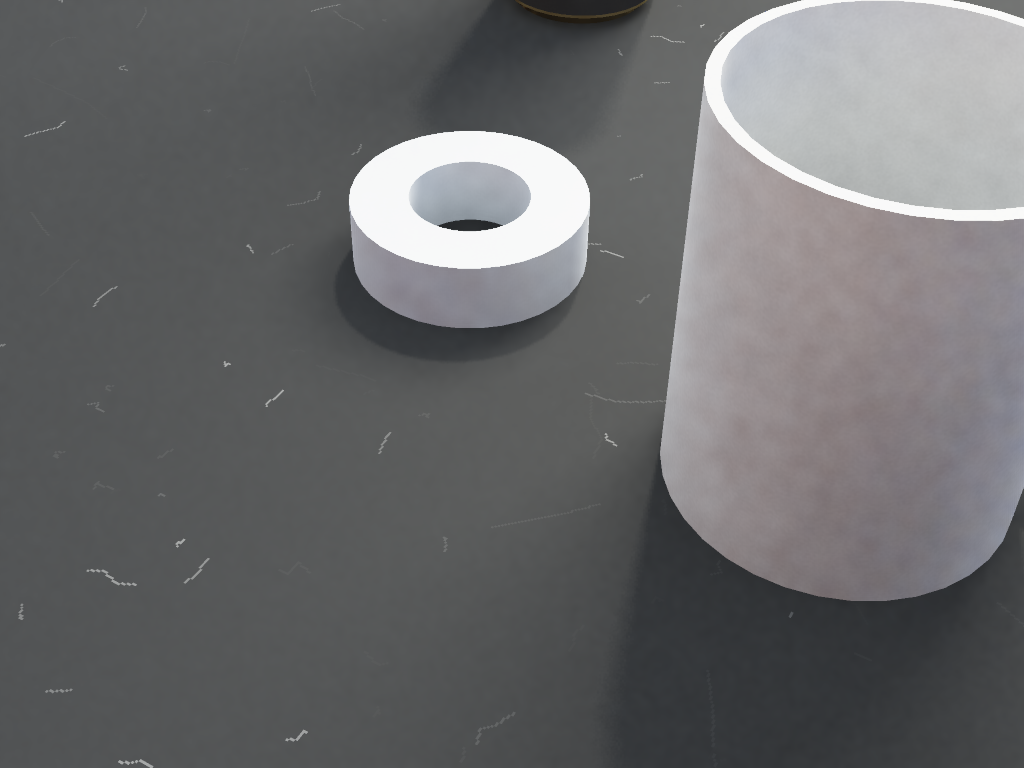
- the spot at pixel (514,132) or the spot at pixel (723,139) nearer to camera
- The spot at pixel (723,139)
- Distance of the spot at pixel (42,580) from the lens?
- Around 29.4cm
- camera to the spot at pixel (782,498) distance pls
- Around 28.0cm
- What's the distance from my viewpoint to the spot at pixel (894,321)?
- Around 24.4cm
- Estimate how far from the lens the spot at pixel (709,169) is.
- Around 25.9cm
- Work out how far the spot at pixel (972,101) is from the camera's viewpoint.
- Around 29.4cm
